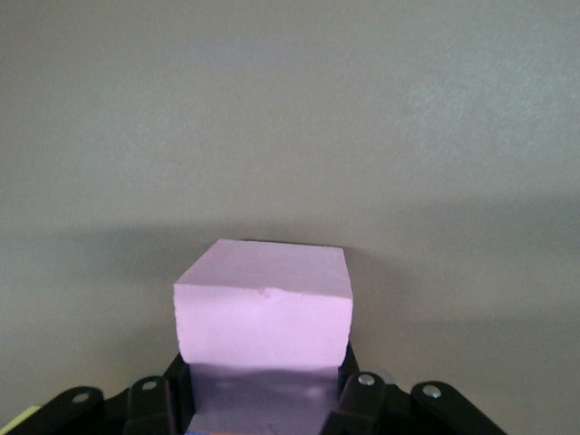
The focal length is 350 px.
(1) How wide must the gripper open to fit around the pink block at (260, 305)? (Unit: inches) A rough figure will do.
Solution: Something like 2 in.
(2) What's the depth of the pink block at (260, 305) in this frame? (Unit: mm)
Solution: I'd estimate 114 mm.
